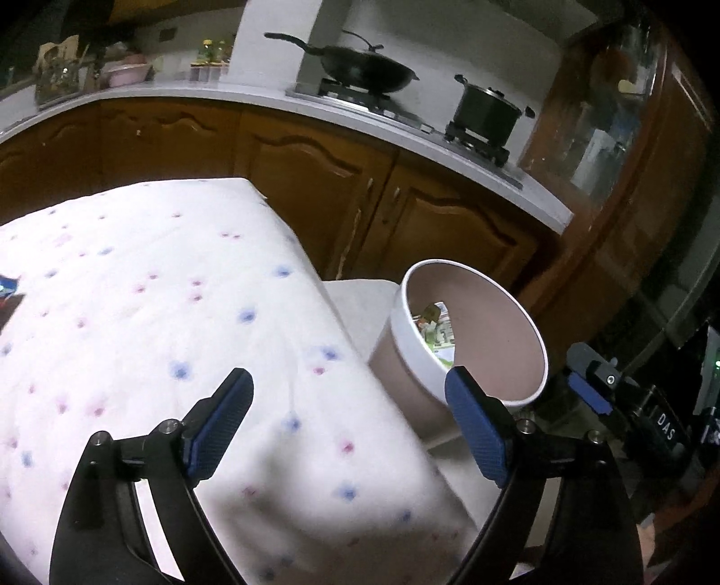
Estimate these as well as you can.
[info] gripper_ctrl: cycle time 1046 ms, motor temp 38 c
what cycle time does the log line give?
the log line gives a cycle time of 1046 ms.
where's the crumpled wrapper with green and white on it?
it's inside the round bin next to the table.
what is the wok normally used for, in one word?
cooking
dist the white cloth near (149, 288) to the lidded dark pot near (486, 109) in m?
Approx. 0.937 metres.
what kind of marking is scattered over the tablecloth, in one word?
spots
